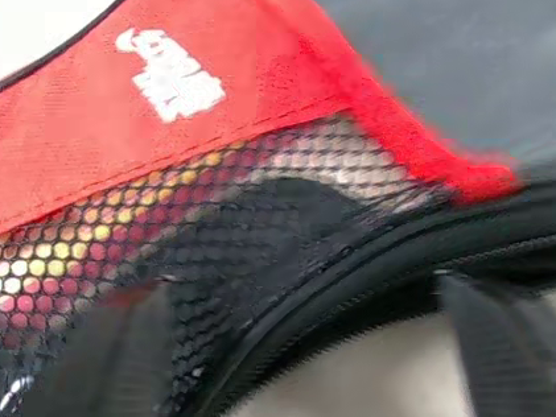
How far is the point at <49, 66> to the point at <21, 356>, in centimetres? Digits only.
9.5
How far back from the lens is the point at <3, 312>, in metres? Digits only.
0.123
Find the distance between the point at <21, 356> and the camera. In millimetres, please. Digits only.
112
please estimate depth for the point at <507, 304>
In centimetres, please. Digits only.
8.5
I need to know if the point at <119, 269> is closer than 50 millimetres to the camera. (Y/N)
N
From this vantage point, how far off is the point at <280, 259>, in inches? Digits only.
4.5
